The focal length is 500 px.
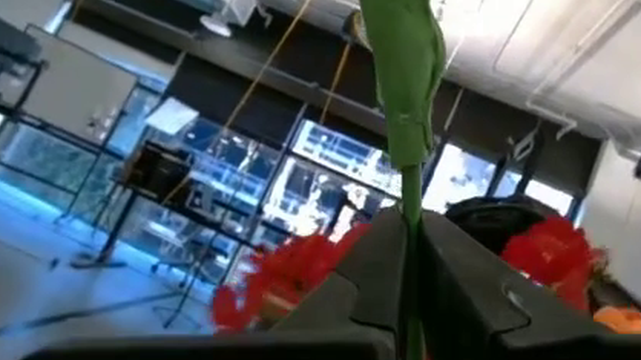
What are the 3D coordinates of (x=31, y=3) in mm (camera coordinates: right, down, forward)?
(-2540, -1561, 4499)

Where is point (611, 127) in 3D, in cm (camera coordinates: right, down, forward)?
(265.1, -47.0, 427.2)

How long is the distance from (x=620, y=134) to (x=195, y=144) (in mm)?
3868

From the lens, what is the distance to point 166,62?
15.721ft

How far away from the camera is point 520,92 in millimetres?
4364

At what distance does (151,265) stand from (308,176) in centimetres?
150.3

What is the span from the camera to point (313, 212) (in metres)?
4.370

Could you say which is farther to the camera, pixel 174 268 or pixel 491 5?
pixel 174 268

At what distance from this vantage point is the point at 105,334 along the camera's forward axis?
9.251 ft

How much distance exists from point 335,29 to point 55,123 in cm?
265.5

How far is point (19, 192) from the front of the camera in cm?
447.2

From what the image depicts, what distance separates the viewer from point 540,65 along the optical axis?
3.824m

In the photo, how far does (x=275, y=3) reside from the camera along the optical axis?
477.4 centimetres

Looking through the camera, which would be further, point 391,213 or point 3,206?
point 3,206

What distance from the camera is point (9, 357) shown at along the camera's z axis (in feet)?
7.416

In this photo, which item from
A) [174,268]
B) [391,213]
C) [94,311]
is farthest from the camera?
[174,268]

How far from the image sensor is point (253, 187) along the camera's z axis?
4436mm

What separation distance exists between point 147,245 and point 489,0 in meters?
3.331

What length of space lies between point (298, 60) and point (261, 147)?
3.058 feet

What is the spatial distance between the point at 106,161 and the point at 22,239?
0.997 meters

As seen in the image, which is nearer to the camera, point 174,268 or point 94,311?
point 94,311

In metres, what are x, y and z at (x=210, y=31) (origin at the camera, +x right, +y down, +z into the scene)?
(-1.053, -1.444, 4.834)

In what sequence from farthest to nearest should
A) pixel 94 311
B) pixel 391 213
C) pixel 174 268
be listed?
1. pixel 174 268
2. pixel 94 311
3. pixel 391 213
